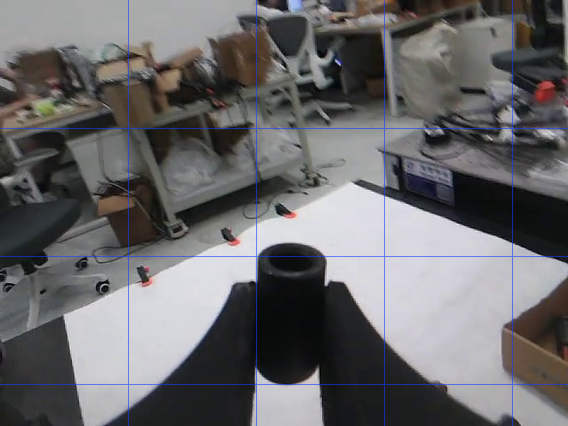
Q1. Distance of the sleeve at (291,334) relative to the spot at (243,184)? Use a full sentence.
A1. The vector from the spot at (243,184) to the sleeve at (291,334) has a length of 250 cm.

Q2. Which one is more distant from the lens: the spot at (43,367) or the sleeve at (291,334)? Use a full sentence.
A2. Between the spot at (43,367) and the sleeve at (291,334), the more distant from the lens is the spot at (43,367).

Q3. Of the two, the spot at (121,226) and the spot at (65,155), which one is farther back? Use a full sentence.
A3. Comparing the spot at (121,226) with the spot at (65,155), the object at greater depth is the spot at (65,155).

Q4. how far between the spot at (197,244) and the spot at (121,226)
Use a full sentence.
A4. The actual distance between the spot at (197,244) and the spot at (121,226) is close to 45 cm.

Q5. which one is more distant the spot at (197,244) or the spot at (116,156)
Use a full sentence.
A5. In terms of distance to the camera, between the spot at (197,244) and the spot at (116,156) the larger belongs to the spot at (116,156).

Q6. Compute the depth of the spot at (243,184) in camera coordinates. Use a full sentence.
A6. Along the camera's viewing axis, the spot at (243,184) is 259 cm out.

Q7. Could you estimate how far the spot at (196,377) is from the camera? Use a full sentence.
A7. From where the picture was taken, the spot at (196,377) is about 8 cm away.

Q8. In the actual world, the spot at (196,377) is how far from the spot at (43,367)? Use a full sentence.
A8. From the spot at (196,377) to the spot at (43,367) it is 63 cm.

